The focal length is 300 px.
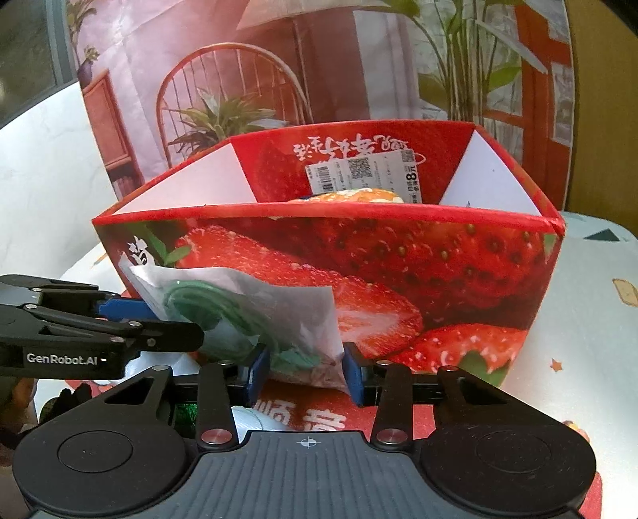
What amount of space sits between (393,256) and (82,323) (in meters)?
0.15

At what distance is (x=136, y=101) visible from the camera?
0.60 meters

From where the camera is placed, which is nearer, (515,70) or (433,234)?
(433,234)

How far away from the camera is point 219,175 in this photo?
0.34 metres

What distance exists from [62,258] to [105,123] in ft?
2.00

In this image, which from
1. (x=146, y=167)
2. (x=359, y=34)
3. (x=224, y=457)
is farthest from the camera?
(x=146, y=167)

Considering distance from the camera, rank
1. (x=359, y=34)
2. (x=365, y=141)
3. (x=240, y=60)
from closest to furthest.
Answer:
(x=365, y=141) → (x=359, y=34) → (x=240, y=60)

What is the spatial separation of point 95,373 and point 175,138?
71.4cm

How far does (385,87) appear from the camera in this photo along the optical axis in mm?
435

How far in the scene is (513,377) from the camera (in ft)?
0.56

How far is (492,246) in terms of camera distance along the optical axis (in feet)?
0.34

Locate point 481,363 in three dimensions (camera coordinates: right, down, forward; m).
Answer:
(0.100, 0.048, 0.146)

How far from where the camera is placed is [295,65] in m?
0.46

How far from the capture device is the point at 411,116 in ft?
1.49

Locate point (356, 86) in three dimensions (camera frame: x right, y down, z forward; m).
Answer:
(0.087, -0.345, 0.451)

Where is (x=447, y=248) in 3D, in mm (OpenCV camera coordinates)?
(57, -12, 111)

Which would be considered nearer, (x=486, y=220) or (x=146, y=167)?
(x=486, y=220)

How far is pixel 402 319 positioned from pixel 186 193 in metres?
0.26

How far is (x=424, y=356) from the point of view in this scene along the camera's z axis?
0.517ft

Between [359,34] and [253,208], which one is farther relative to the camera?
[359,34]

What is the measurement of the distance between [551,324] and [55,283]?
397 millimetres

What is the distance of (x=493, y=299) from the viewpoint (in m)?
0.12

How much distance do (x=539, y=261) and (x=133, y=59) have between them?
88.5 centimetres
